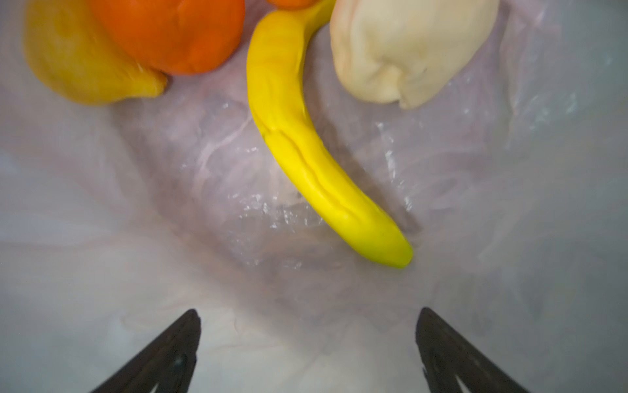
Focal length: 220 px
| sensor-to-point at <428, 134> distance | 13 cm |
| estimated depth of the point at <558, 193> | 13 cm |
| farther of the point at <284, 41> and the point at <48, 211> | The point at <48, 211> |
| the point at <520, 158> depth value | 13 cm |
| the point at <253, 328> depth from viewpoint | 14 cm |
